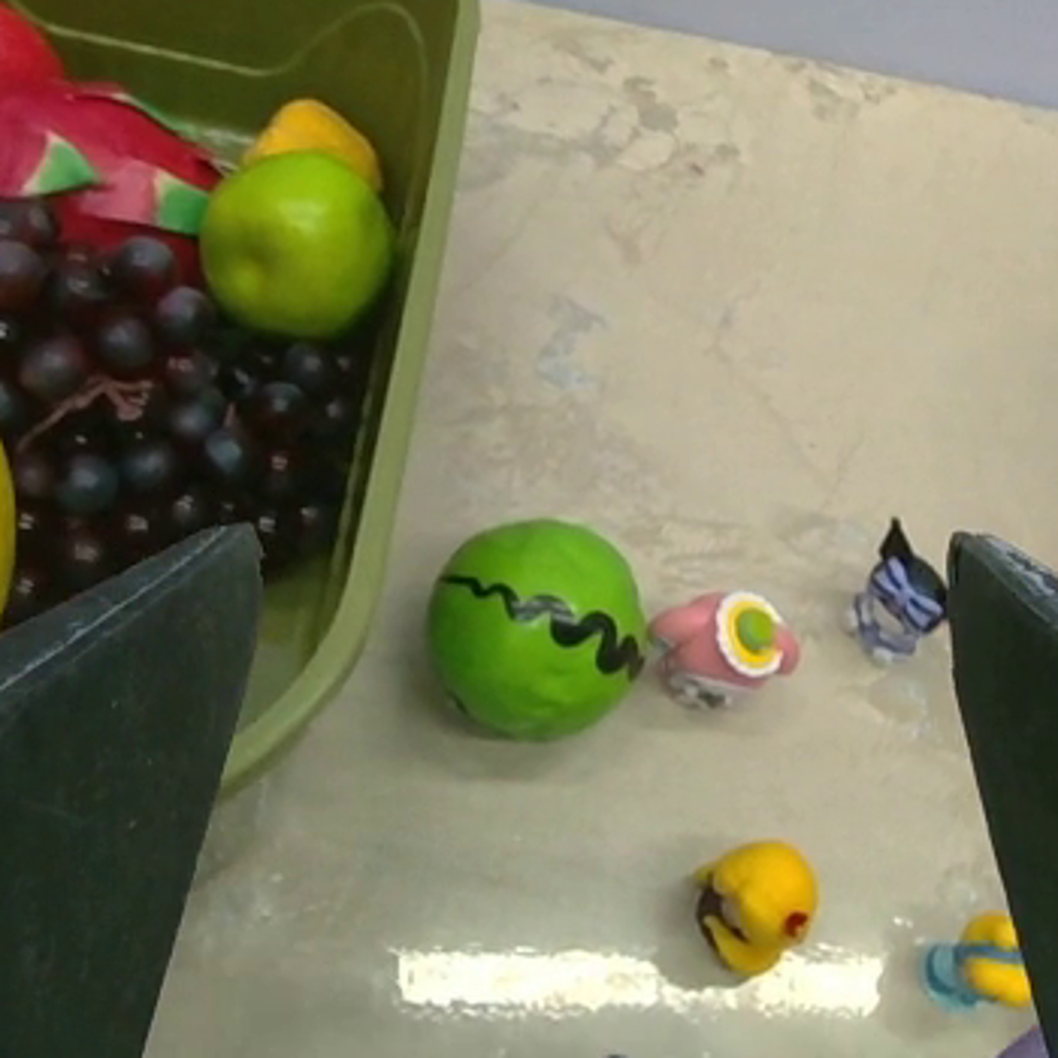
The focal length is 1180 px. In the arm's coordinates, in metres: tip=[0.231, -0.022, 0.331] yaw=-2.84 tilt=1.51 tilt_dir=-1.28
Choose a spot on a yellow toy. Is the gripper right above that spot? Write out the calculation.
Yellow toy: at (760, 890)
Where the gripper would land: (385, 1009)
Gap right in the picture ≈ 0.117 m
Gap up in the picture ≈ 0.032 m
Picture right, in the arm's axes = (cos(yaw), sin(yaw)) = (cos(-2.84), sin(-2.84)) = (-0.955, -0.297)
Picture up, in the arm's axes = (-sin(yaw), cos(yaw)) = (0.297, -0.955)
Move = gap right × picture right + gap up × picture up = 0.117 × (-0.955, -0.297) + 0.032 × (0.297, -0.955) = (-0.102, -0.065) m
Target = tip + move = (0.231, -0.022) + (-0.102, -0.065) = (0.129, -0.087) m
Length of the move = √((-0.102)² + (-0.065)²) = 0.121 m
Lined up (within 0.02 m)? 0.121 ≥ 0.02, so no
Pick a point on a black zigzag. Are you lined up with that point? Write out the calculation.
Black zigzag: at (621, 657)
Where the gripper would land: (385, 1009)
Gap right in the picture ≈ 0.064 m
Gap up in the picture ≈ 0.105 m
Picture right, in the arm's axes = (cos(yaw), sin(yaw)) = (cos(-2.84), sin(-2.84)) = (-0.955, -0.297)
Picture up, in the arm's axes = (-sin(yaw), cos(yaw)) = (0.297, -0.955)
Move = gap right × picture right + gap up × picture up = 0.064 × (-0.955, -0.297) + 0.105 × (0.297, -0.955) = (-0.030, -0.119) m
Target = tip + move = (0.231, -0.022) + (-0.030, -0.119) = (0.201, -0.141) m
Length of the move = √((-0.030)² + (-0.119)²) = 0.123 m
Lined up (within 0.02 m)? 0.123 ≥ 0.02, so no
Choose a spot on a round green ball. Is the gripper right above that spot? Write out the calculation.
Round green ball: at (539, 633)
Where the gripper would land: (385, 1009)
Gap right in the picture ≈ 0.032 m
Gap up in the picture ≈ 0.104 m
Picture right, in the arm's axes = (cos(yaw), sin(yaw)) = (cos(-2.84), sin(-2.84)) = (-0.955, -0.297)
Picture up, in the arm's axes = (-sin(yaw), cos(yaw)) = (0.297, -0.955)
Move = gap right × picture right + gap up × picture up = 0.032 × (-0.955, -0.297) + 0.104 × (0.297, -0.955) = (0.000, -0.109) m
Target = tip + move = (0.231, -0.022) + (0.000, -0.109) = (0.231, -0.131) m
Length of the move = √(0.000² + (-0.109)²) = 0.109 m
Lined up (within 0.02 m)? 0.109 ≥ 0.02, so no
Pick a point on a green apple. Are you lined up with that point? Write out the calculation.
Green apple: at (297, 234)
Where the gripper would land: (385, 1009)
Gap right in the picture ≈ -0.072 m
Gap up in the picture ≈ 0.226 m
Picture right, in the arm's axes = (cos(yaw), sin(yaw)) = (cos(-2.84), sin(-2.84)) = (-0.955, -0.297)
Picture up, in the arm's axes = (-sin(yaw), cos(yaw)) = (0.297, -0.955)
Move = gap right × picture right + gap up × picture up = -0.072 × (-0.955, -0.297) + 0.226 × (0.297, -0.955) = (0.136, -0.194) m
Target = tip + move = (0.231, -0.022) + (0.136, -0.194) = (0.367, -0.216) m
Length of the move = √(0.136² + (-0.194)²) = 0.237 m
Lined up (within 0.02 m)? 0.237 ≥ 0.02, so no
